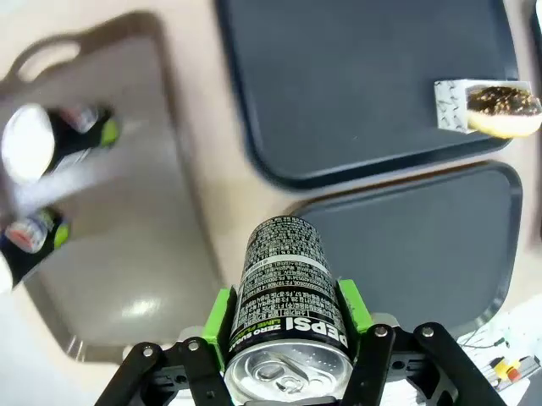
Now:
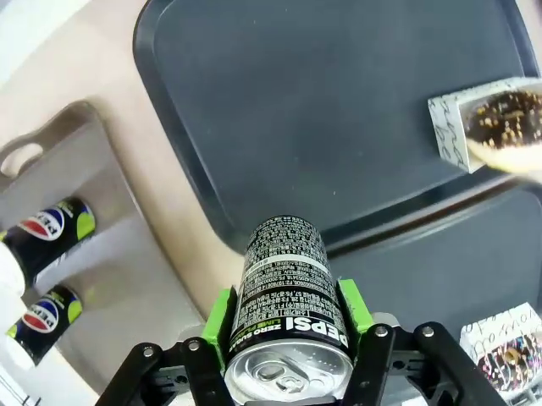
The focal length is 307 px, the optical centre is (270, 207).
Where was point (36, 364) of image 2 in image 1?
[14, 286]
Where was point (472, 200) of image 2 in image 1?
[457, 167]
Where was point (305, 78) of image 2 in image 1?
[350, 41]
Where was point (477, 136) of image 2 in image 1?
[475, 107]
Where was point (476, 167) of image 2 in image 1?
[472, 130]
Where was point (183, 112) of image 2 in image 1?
[242, 43]
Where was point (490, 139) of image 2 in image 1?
[486, 109]
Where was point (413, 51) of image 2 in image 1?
[430, 43]
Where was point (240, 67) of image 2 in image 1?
[300, 20]
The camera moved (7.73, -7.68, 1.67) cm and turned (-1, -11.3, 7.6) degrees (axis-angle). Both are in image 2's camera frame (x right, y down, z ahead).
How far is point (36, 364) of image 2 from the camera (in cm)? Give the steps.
In image 1: (14, 286)
Lens distortion: too large to triangulate
Depth ≈ 23.0 cm
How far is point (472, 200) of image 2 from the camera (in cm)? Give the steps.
In image 1: (457, 167)
Lens distortion: too large to triangulate
Depth ≈ 24.6 cm
